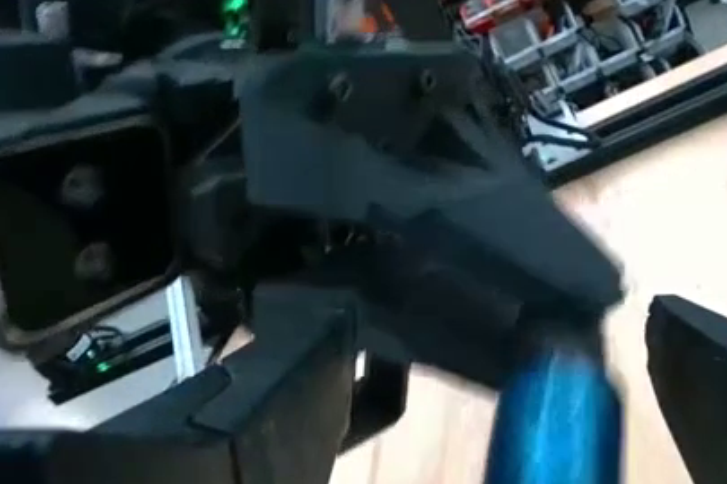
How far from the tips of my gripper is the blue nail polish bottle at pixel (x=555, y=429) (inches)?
From the fingertips, the distance to the blue nail polish bottle at pixel (x=555, y=429) comes to 1.2 in.

